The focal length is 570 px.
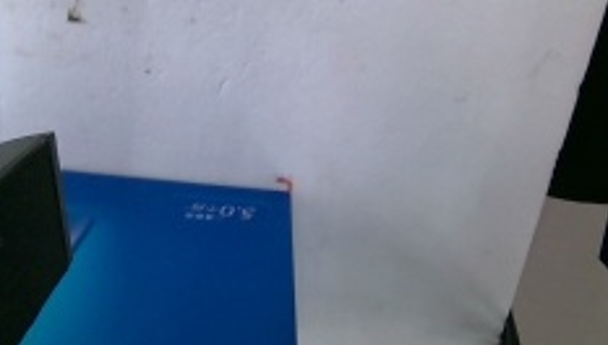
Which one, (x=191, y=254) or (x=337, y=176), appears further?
(x=337, y=176)

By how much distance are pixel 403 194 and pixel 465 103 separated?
6.0 cm

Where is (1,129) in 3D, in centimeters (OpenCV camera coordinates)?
(-15.7, -2.2, 28.8)

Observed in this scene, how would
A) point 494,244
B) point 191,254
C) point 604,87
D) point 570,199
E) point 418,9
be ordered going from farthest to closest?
point 570,199
point 604,87
point 494,244
point 418,9
point 191,254

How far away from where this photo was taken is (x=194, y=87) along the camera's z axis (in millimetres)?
283

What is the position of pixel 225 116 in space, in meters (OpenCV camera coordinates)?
(-0.041, -0.029, 0.291)

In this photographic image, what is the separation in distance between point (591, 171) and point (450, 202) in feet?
0.470

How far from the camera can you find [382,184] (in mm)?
311

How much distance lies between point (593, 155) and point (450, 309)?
0.486 ft

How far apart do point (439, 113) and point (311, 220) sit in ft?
0.297

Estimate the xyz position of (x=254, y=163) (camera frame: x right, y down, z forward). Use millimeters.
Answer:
(-27, -5, 303)

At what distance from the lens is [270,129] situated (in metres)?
0.295

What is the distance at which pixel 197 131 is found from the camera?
0.962 ft

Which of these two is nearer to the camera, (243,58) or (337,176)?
(243,58)

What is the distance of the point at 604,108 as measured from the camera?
1.210ft

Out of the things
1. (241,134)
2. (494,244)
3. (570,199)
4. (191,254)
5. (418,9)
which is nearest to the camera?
(191,254)

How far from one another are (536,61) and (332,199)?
127 millimetres

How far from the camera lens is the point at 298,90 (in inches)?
11.29

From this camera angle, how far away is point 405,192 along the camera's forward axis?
314 mm

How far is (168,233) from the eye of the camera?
25.6 centimetres

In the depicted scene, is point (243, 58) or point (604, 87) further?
point (604, 87)

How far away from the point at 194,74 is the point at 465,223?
171mm

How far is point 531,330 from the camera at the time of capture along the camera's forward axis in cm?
118.4
